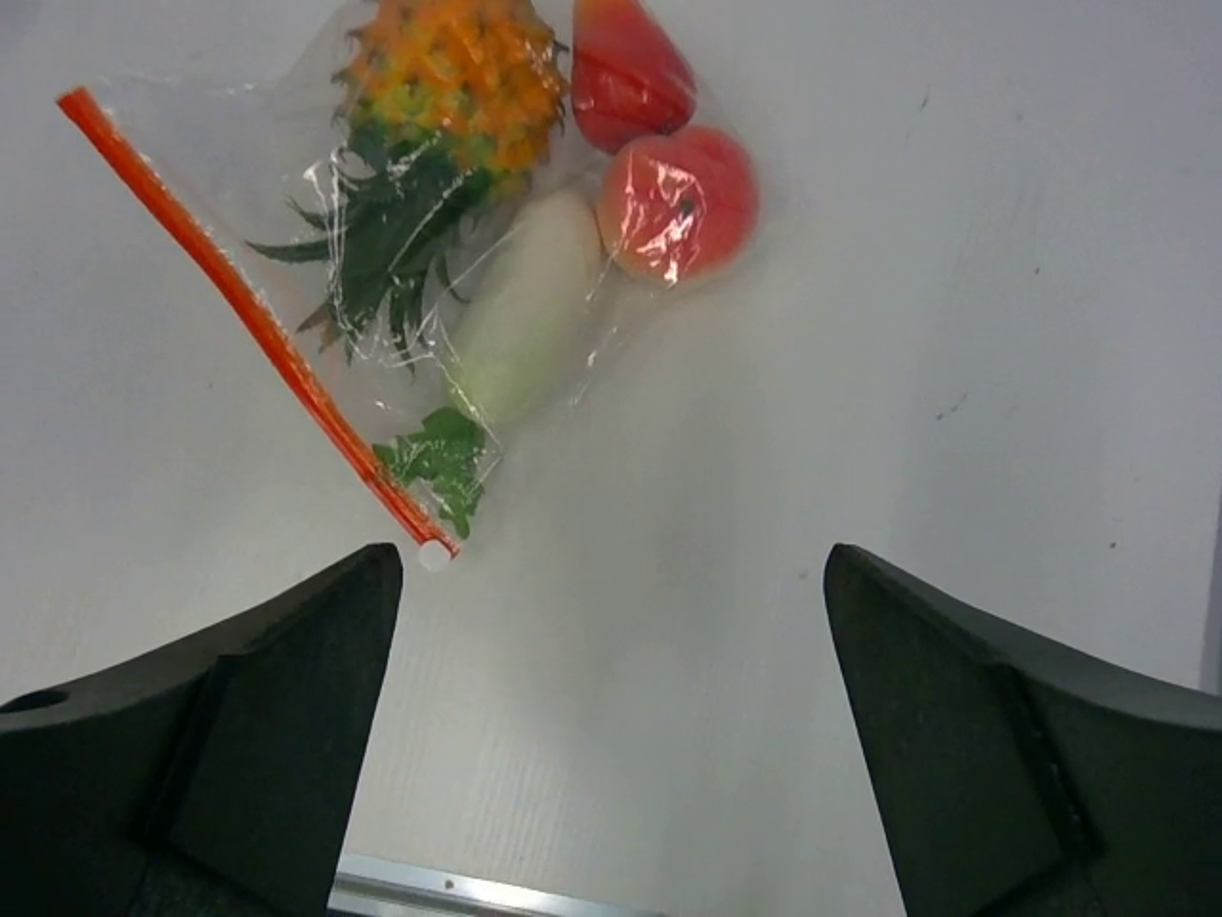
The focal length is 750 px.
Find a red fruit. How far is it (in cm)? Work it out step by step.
Position in the image: (634, 85)
Edge pixels: (571, 76), (694, 76)
Size in the image = 694 − 571 = 123 px
Actual size ≈ 6.0 cm
Depth = focal length × actual size / size in the image = 750 × 6.0 / 123 = 36.6 cm
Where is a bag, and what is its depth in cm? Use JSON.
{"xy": [440, 218], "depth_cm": 34.6}
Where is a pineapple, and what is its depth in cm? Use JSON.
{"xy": [451, 109], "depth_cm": 32.8}
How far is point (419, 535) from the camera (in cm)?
36.3
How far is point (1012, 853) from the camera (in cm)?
8.0
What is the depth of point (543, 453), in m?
0.400
